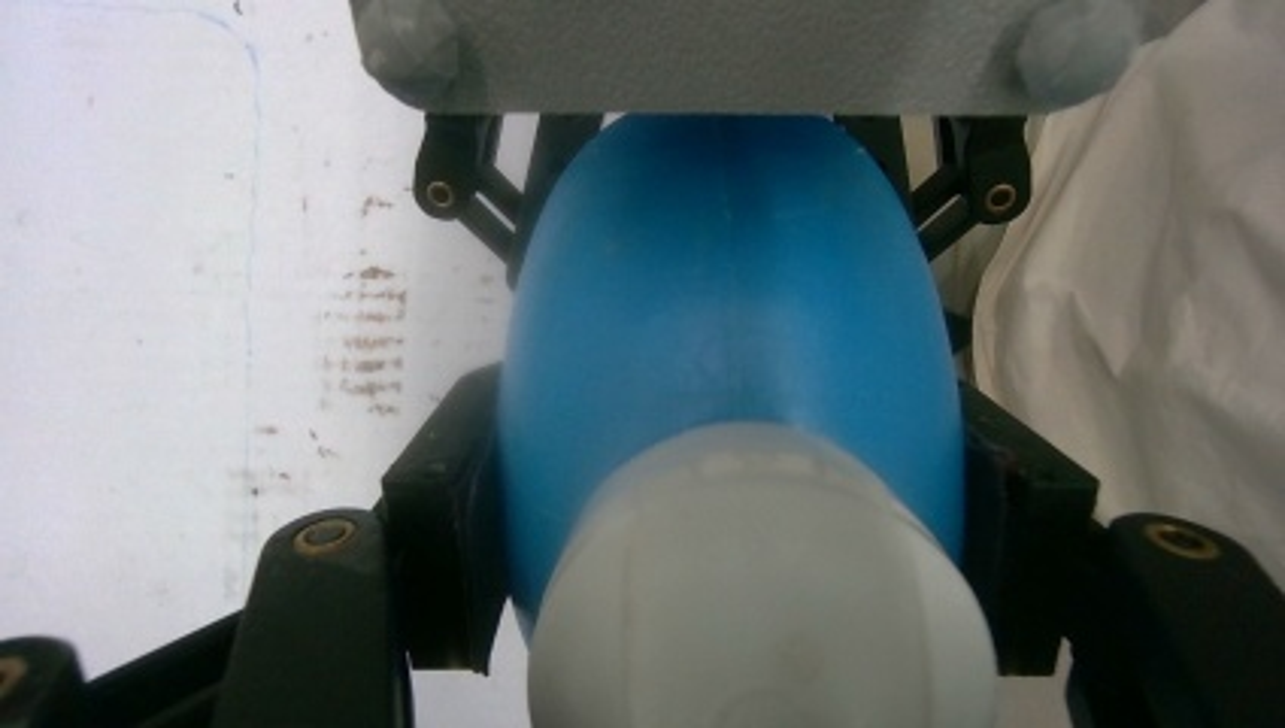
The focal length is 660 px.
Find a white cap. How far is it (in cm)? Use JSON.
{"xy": [762, 602], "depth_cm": 5.4}
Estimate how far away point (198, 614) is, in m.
0.328
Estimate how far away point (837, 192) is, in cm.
8.1
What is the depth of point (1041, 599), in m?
0.075
